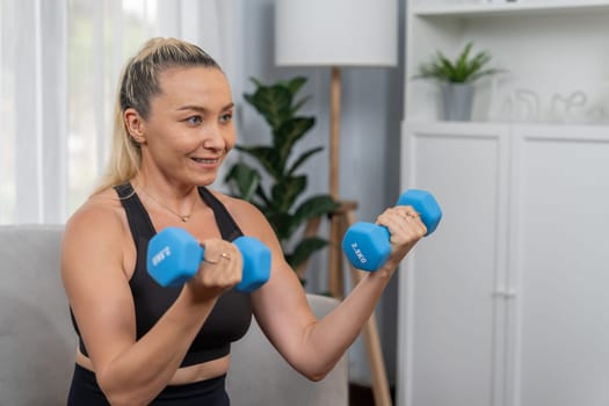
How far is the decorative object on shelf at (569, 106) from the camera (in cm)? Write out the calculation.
Edge pixels: (550, 102), (587, 102)
Actual size ≈ 11.6 cm
Apparent size = 587 - 550 = 37 px
Focal length ≈ 940 px
Distance = focal length × actual size / apparent size = 940 × 11.6 / 37 = 294.7 cm
